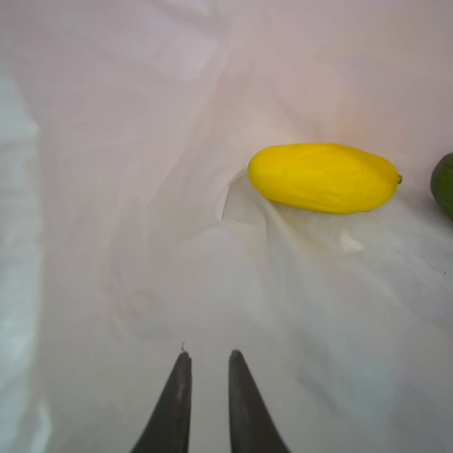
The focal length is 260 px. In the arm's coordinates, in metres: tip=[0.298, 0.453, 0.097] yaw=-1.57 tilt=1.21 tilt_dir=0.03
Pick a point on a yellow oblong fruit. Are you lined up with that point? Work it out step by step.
Yellow oblong fruit: at (321, 177)
Going straight down, the gripper lands at: (218, 405)
Gap right in the picture ≈ 0.086 m
Gap up in the picture ≈ 0.124 m
Picture right, in the arm's axes = (cos(yaw), sin(yaw)) = (cos(-1.57), sin(-1.57)) = (0.001, -1.000)
Picture up, in the arm's axes = (-sin(yaw), cos(yaw)) = (1.000, 0.001)
Move = gap right * picture right + gap up * picture up = 0.086 * (0.001, -1.000) + 0.124 * (1.000, 0.001) = (0.124, -0.086) m
Goal = tip + move = (0.298, 0.453) + (0.124, -0.086) = (0.422, 0.367) m
Length of the move = sqrt(0.124^2 + (-0.086)^2) = 0.151 m
Lined up (within 0.02 m)? 0.151 >= 0.02, so no
